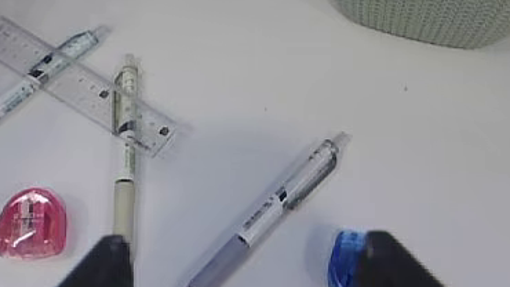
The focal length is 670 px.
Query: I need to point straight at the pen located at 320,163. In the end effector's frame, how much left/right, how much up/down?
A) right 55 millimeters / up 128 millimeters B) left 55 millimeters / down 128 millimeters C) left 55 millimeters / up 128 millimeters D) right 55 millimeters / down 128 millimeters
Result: D
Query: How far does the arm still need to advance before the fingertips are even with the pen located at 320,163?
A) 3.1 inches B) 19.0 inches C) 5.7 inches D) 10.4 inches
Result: D
